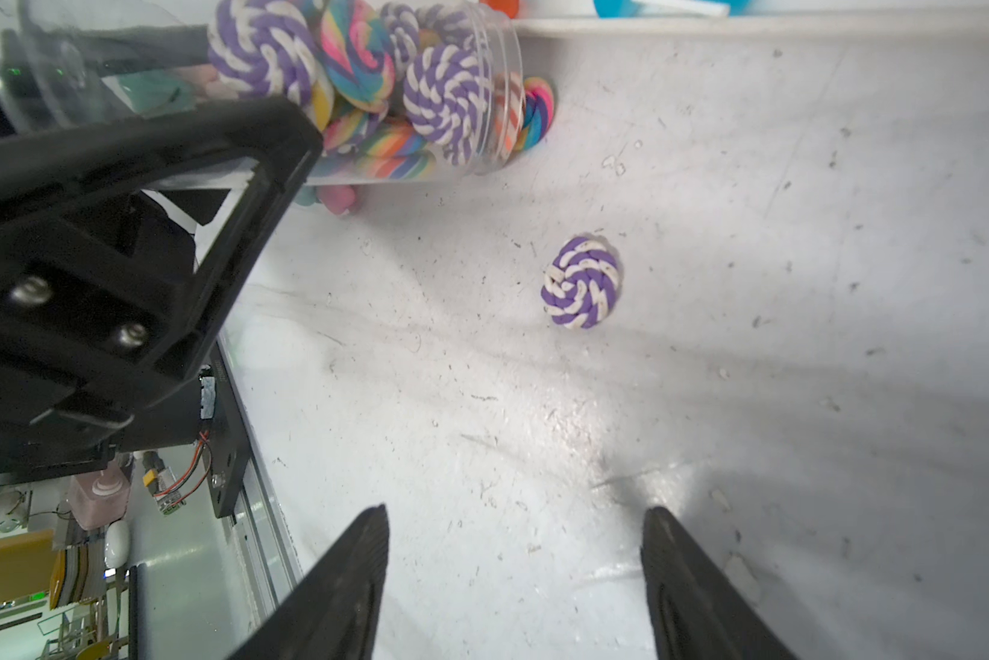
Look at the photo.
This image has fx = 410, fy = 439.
estimated 3D distance, the marble tabletop near (828, 375) to the purple-and-white swirl disc near (583, 282) - 6cm
camera-nearest of the marble tabletop near (828, 375) and the purple-and-white swirl disc near (583, 282) - the marble tabletop
